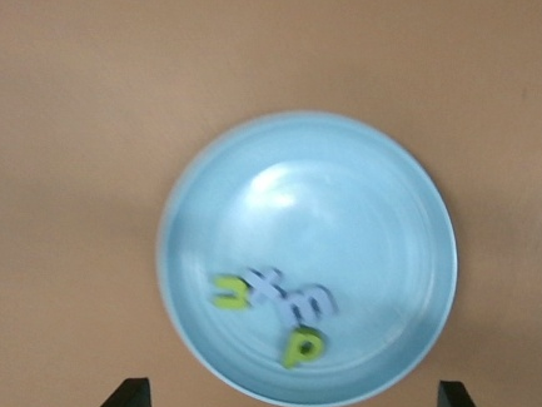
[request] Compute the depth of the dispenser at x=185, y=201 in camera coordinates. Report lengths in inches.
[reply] not visible
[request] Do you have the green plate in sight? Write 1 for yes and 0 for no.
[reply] 0
[request] Depth of the spot at pixel x=48, y=20 from the viewer? Report lengths in inches.
[reply] 14.5 inches
[request] How far back from the lens is the glossy medium blue round plate at x=304, y=257? Report lengths in inches.
[reply] 13.5 inches
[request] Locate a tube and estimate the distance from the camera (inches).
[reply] not in this picture
